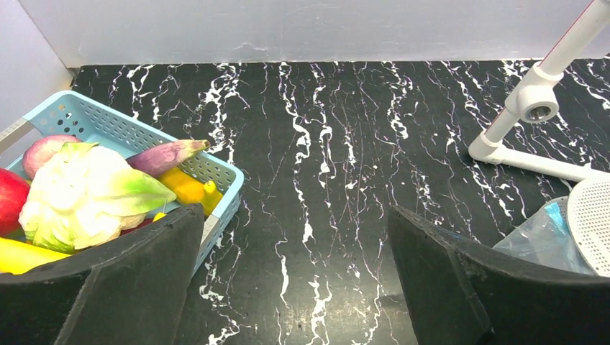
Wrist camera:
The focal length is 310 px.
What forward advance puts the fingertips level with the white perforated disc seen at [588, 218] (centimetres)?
12.2 cm
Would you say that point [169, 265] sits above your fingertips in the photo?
No
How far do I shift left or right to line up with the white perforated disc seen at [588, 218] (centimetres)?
Right by 36.3 cm
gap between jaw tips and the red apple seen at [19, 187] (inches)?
13.4 in
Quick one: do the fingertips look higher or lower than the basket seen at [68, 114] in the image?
Lower
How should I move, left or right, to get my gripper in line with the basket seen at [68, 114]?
Left
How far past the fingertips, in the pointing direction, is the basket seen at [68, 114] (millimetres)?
258 mm
